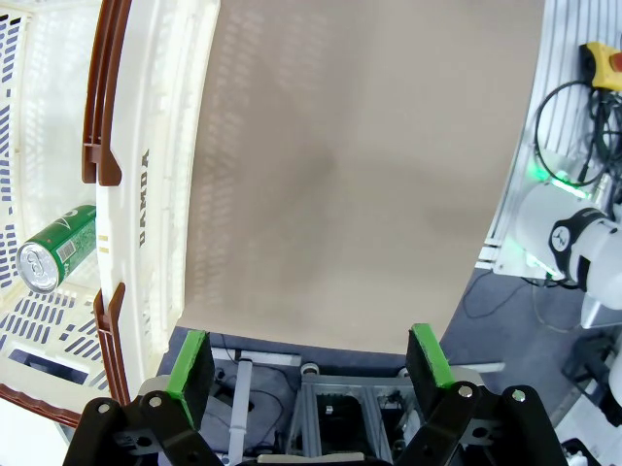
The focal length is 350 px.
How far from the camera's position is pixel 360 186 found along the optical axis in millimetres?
372

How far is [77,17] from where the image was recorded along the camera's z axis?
0.270m

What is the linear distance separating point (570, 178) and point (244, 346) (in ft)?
4.526

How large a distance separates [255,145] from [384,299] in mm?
243

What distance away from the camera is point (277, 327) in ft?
1.441

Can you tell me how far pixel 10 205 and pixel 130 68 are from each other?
0.336m

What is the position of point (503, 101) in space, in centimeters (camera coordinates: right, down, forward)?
(22.2, -15.7, 33.8)

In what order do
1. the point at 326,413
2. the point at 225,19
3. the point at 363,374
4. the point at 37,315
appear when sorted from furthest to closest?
1. the point at 363,374
2. the point at 326,413
3. the point at 37,315
4. the point at 225,19

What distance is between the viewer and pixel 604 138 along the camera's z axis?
45.5 cm

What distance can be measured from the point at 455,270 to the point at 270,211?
24.2cm

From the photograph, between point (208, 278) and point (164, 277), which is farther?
point (208, 278)

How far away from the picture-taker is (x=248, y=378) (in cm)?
140.8

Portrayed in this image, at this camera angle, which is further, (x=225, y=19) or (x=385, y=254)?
(x=385, y=254)

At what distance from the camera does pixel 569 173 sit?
19.74 inches

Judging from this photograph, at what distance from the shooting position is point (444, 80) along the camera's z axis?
0.328 metres

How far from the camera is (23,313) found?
0.323 m

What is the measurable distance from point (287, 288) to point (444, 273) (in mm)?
198

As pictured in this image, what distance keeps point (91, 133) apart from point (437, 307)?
1.421 feet

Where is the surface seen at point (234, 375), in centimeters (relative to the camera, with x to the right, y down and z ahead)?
(-35.0, 64.1, 155.3)

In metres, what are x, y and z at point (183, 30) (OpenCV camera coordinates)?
(-0.092, -0.153, 0.215)

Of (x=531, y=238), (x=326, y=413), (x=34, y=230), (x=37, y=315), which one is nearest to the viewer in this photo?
(x=37, y=315)

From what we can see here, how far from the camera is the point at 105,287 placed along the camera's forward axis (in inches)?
7.31

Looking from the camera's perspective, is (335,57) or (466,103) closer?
(335,57)
